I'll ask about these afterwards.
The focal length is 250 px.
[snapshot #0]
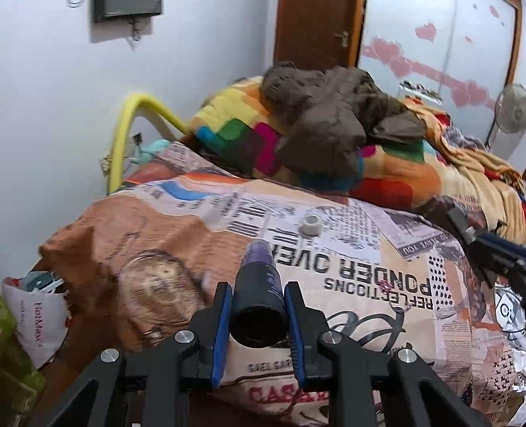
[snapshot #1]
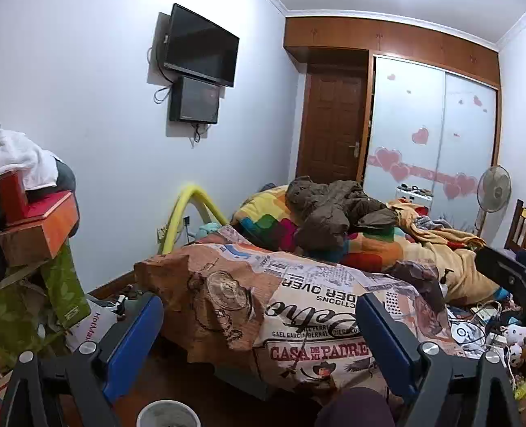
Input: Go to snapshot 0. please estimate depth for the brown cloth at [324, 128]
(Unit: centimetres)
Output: Approximately 51.9 cm.
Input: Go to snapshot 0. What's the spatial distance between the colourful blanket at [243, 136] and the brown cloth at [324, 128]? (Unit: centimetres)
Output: Approximately 31.6 cm.
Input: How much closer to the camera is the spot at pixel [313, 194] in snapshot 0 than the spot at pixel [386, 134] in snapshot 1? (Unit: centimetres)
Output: 170.9 cm.
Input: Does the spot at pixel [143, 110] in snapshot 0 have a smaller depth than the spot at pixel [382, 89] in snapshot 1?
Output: Yes.
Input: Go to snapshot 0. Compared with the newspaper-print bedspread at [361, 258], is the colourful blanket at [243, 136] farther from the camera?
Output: Yes.
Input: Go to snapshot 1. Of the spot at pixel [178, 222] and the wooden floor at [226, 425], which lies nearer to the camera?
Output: The wooden floor at [226, 425].
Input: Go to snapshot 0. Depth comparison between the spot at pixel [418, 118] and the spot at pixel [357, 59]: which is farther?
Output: The spot at pixel [357, 59].
